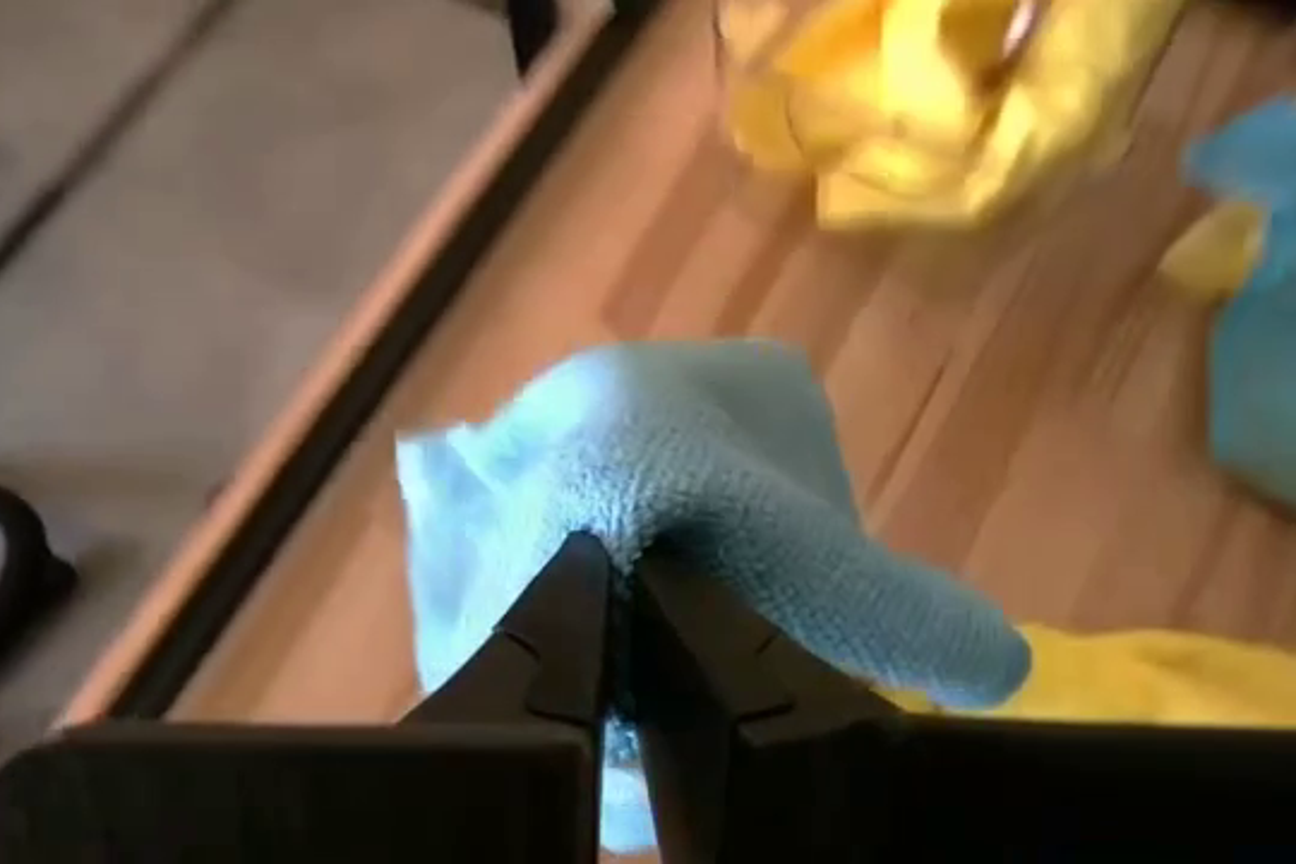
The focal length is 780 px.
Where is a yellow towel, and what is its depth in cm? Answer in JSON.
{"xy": [874, 106], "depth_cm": 36.0}
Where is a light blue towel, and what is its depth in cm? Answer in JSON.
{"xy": [668, 466], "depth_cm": 10.3}
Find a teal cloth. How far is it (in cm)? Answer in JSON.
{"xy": [1249, 164], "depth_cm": 31.7}
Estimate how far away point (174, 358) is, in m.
1.440
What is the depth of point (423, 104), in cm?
155.8
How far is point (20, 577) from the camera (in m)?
1.192
